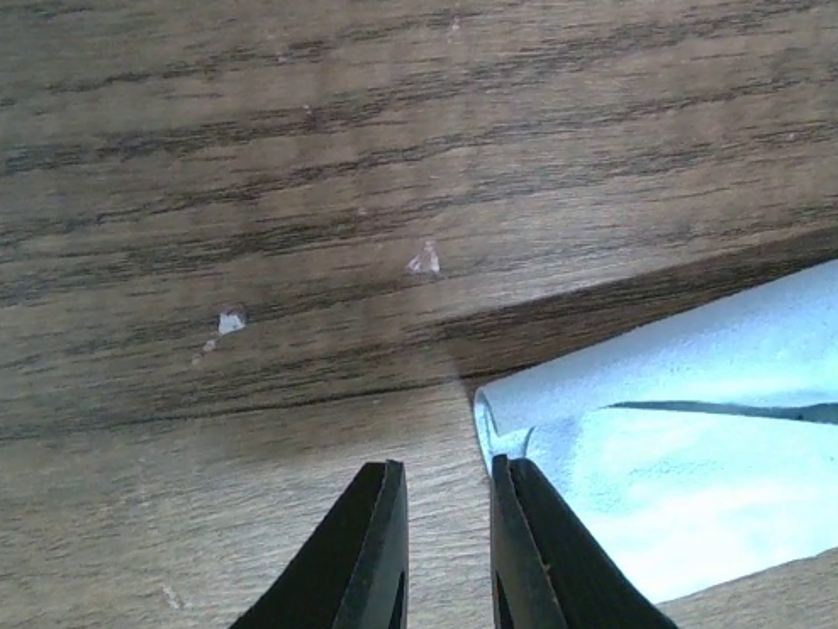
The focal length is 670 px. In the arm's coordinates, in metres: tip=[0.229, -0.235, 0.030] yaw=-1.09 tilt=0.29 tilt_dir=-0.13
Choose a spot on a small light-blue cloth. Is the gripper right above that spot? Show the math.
Small light-blue cloth: at (698, 497)
Going straight down, the gripper lands at: (427, 425)
Gap right in the image ≈ 0.052 m
Gap up in the image ≈ -0.018 m
Image right, in the arm's axes = (cos(yaw), sin(yaw)) = (cos(-1.09), sin(-1.09)) = (0.462, -0.887)
Image up, in the arm's axes = (-sin(yaw), cos(yaw)) = (0.887, 0.462)
Move = gap right * image right + gap up * image up = 0.052 * (0.462, -0.887) + (-0.018) * (0.887, 0.462) = (0.008, -0.054) m
Target = tip + move = (0.229, -0.235) + (0.008, -0.054) = (0.237, -0.289) m
Distance to move = sqrt(0.008^2 + (-0.054)^2) = 0.055 m
Lined up (within 0.02 m)? 0.055 >= 0.02, so no
